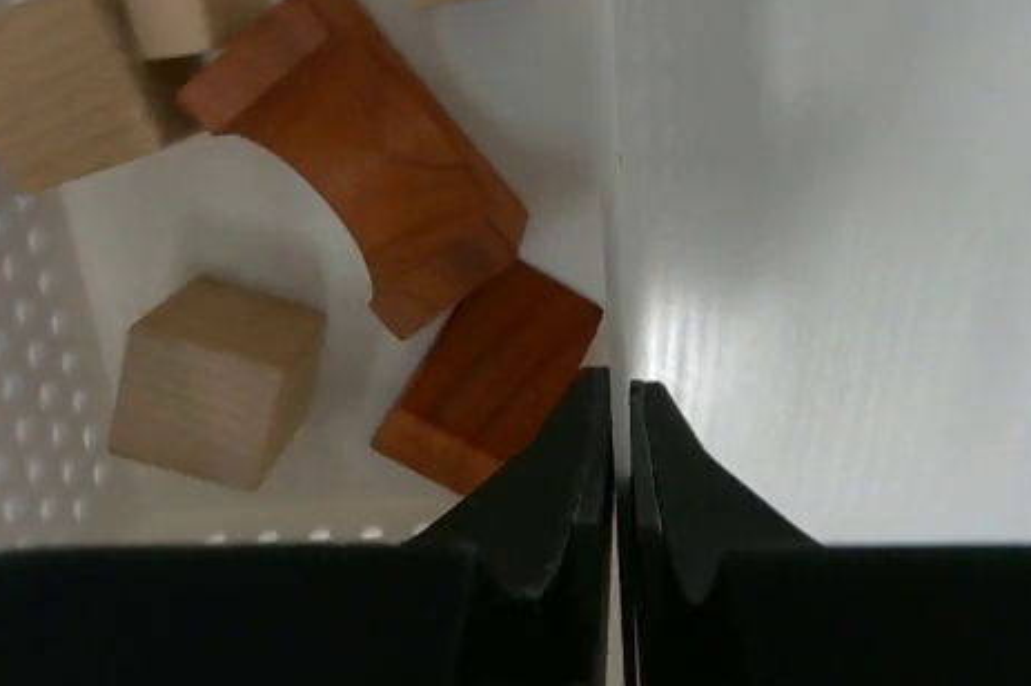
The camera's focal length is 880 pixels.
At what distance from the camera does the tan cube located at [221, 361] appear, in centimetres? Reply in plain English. The tan cube located at [221, 361] is at a depth of 18 cm.
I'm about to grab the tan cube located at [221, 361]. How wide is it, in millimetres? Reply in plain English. The physical width of the tan cube located at [221, 361] comes out to 39 mm.
